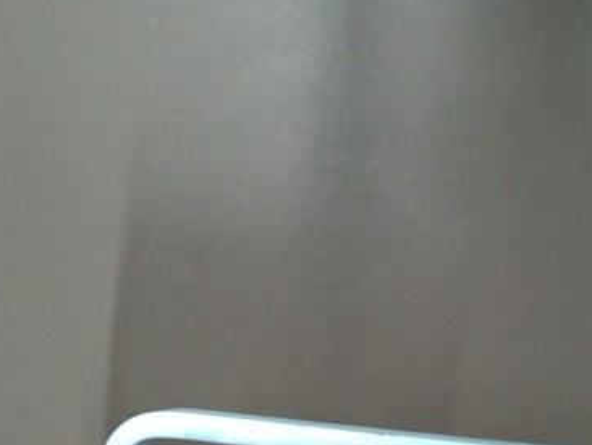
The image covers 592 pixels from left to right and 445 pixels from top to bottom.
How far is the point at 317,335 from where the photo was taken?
31.4cm

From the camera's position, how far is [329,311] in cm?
31.4

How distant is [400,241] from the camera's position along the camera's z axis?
1.018 feet

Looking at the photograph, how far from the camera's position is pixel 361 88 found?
32.2 centimetres

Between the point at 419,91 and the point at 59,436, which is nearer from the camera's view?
the point at 419,91

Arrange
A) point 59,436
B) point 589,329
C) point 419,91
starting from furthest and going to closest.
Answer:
point 59,436, point 419,91, point 589,329

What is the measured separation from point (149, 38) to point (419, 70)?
14.4 cm

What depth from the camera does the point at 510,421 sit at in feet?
0.953

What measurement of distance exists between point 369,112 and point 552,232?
10.9cm

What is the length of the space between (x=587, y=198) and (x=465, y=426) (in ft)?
0.418

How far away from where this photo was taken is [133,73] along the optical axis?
0.349 m

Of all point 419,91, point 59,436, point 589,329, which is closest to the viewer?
point 589,329

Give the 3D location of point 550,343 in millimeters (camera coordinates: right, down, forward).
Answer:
(124, 59, 290)

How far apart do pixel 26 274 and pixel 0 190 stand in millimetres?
48

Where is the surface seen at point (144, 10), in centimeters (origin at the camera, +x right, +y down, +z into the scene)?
(-7.9, -11.2, 35.1)

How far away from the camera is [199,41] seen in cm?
34.3

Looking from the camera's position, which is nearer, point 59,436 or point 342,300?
point 342,300

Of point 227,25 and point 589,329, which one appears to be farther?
point 227,25

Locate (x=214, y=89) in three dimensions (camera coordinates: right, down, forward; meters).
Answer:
(-0.042, -0.069, 0.338)

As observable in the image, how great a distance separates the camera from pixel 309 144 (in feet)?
1.066

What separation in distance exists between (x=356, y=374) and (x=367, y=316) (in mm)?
30

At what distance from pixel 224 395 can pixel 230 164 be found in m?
0.119

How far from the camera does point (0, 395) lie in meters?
0.346
